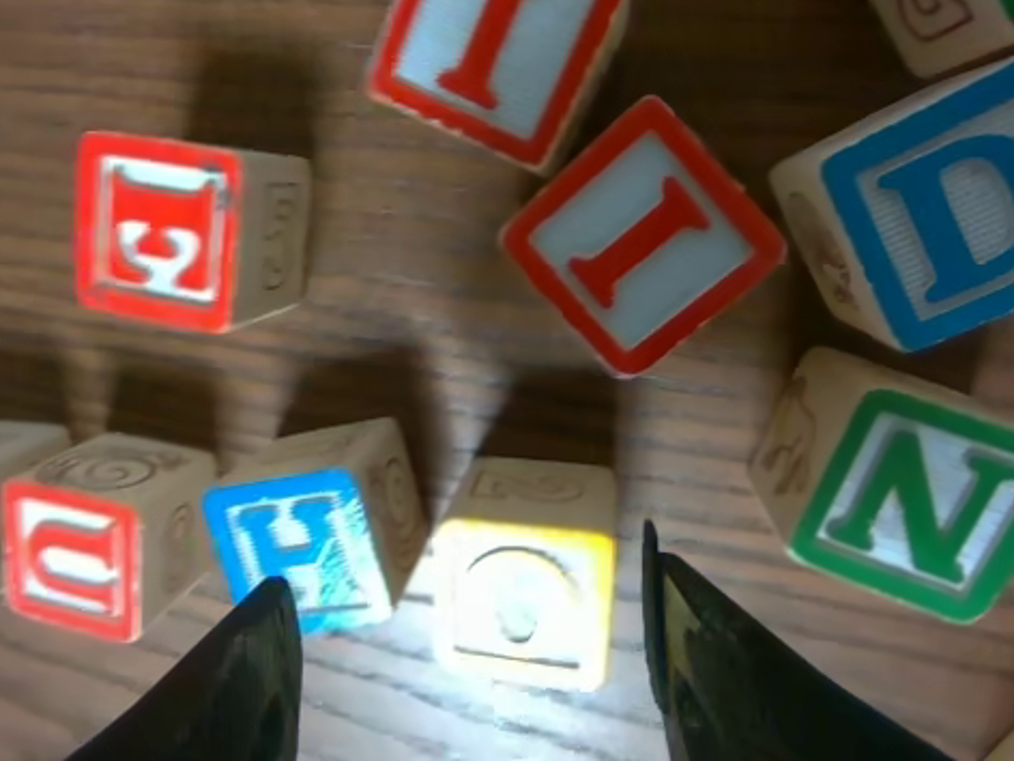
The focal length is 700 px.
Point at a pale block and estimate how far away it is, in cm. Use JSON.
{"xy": [911, 489], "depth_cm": 10.0}
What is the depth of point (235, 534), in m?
0.126
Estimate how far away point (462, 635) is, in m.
0.121
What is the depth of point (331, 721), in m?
0.169
